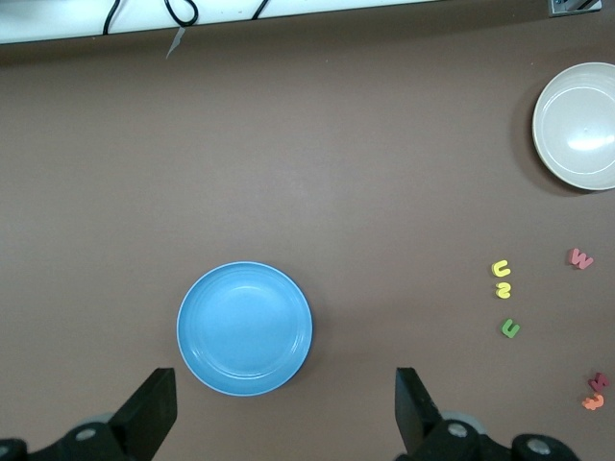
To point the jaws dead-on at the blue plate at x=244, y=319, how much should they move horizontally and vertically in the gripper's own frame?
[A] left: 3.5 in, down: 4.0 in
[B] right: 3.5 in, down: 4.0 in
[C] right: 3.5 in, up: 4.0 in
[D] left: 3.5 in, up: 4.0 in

A

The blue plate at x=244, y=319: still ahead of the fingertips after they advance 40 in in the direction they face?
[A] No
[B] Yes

A

